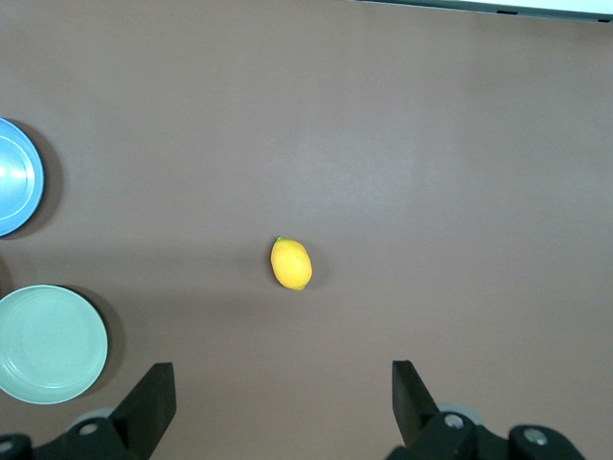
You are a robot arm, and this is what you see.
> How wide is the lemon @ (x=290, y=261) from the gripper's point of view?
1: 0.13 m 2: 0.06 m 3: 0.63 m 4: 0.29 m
2
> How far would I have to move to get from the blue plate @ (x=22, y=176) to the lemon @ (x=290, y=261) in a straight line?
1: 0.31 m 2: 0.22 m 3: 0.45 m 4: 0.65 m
3
